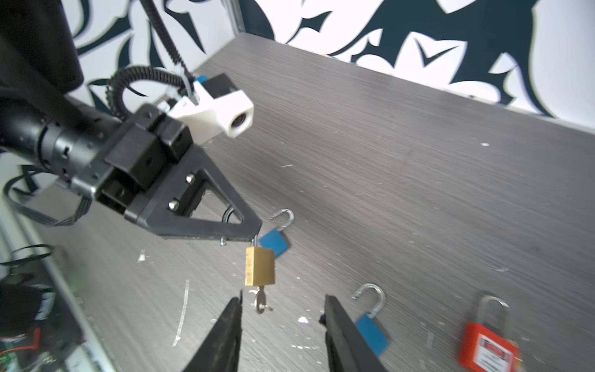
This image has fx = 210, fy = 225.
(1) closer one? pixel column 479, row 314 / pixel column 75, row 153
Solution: pixel column 75, row 153
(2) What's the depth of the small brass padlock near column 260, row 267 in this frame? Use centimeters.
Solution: 16.2
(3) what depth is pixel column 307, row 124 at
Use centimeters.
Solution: 45.1
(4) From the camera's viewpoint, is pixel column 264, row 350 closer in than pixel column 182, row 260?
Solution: Yes.
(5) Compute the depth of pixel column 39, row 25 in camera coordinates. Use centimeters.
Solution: 11.4
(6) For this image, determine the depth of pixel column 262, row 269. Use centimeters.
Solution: 16.3
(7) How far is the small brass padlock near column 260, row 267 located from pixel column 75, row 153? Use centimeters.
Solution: 14.7
